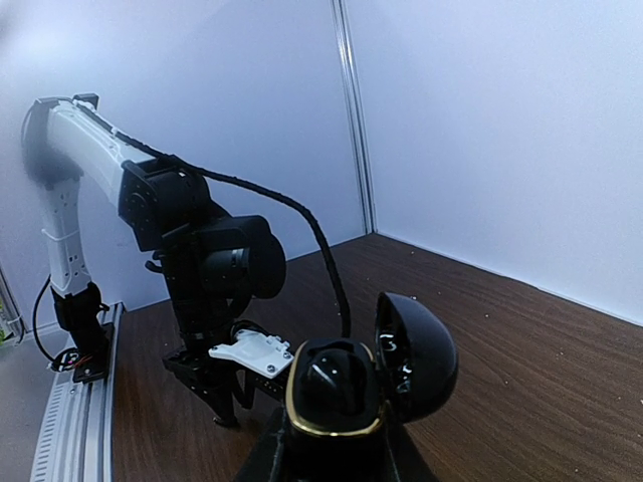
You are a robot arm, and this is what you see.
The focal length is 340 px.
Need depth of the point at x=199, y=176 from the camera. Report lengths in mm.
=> I'd estimate 312 mm.
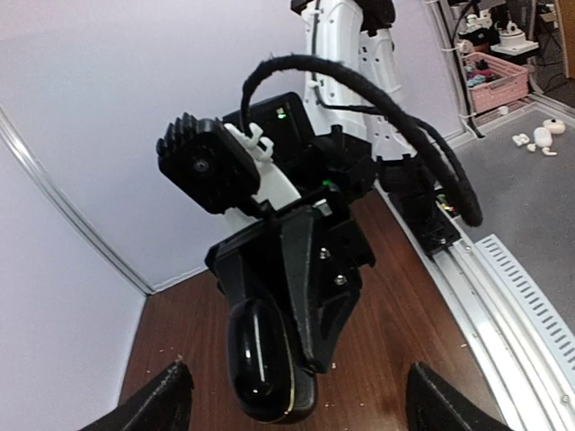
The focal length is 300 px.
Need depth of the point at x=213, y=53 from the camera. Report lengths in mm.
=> I'd estimate 526 mm.
